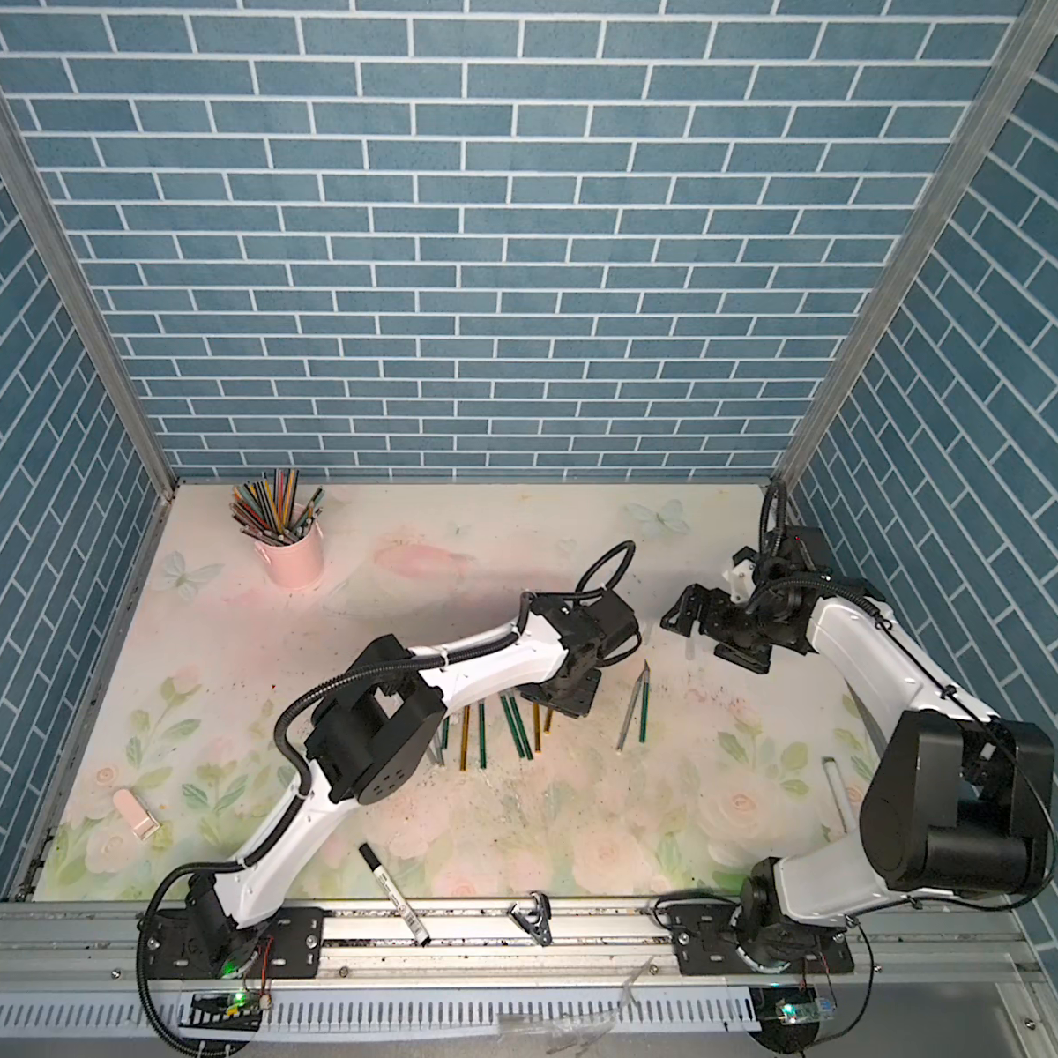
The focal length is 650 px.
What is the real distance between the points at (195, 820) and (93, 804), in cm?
14.0
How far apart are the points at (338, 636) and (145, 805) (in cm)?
34.5
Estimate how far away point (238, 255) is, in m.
0.93
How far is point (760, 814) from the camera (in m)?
0.86
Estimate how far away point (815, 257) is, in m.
0.94
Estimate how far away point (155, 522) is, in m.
1.23
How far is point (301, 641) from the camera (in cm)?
101.6
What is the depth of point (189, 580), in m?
1.09
